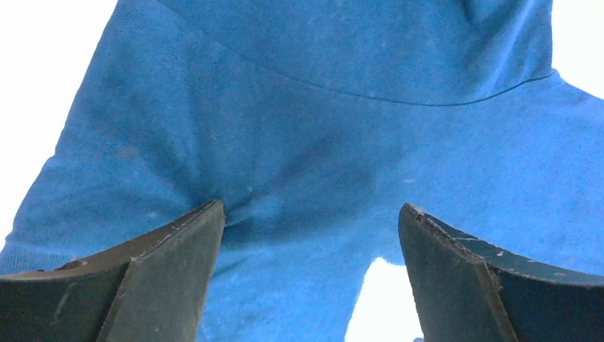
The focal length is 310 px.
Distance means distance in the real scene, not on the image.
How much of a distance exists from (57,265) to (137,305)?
0.10m

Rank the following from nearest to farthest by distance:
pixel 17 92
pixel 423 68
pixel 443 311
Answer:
pixel 443 311 < pixel 17 92 < pixel 423 68

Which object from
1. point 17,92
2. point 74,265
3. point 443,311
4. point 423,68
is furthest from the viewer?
point 423,68

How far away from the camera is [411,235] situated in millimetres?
128

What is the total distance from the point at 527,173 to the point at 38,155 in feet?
0.86

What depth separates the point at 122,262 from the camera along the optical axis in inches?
3.00

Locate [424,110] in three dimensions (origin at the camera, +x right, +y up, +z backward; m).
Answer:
(0.062, 0.032, -0.161)

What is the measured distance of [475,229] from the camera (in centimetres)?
19.7

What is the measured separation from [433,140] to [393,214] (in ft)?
0.15

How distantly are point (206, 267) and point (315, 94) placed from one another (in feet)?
0.30

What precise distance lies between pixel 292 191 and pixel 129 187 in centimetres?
7.6

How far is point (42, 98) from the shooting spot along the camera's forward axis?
0.12 metres

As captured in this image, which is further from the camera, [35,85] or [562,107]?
[562,107]

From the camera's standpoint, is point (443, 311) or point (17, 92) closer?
point (443, 311)

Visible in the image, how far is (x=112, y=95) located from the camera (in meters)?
0.13

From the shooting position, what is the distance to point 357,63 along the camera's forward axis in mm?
146

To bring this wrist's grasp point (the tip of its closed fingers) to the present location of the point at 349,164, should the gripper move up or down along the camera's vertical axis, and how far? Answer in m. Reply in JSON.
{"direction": "up", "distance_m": 0.022}

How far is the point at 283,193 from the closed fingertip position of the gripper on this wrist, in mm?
16

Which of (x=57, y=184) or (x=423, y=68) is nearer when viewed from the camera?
(x=57, y=184)

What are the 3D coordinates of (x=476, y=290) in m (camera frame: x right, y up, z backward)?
(0.043, -0.031, -0.078)

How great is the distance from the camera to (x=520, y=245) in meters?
0.21

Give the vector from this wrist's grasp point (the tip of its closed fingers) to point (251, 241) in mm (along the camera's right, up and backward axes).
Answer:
(-29, -17, -11)

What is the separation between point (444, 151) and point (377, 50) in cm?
6.9

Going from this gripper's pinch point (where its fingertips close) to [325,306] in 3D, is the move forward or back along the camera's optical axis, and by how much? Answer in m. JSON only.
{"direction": "forward", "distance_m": 0.039}

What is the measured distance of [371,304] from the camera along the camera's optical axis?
0.20m

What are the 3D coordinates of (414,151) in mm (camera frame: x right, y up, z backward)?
(59, 11, -167)

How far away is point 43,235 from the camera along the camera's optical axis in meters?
0.14
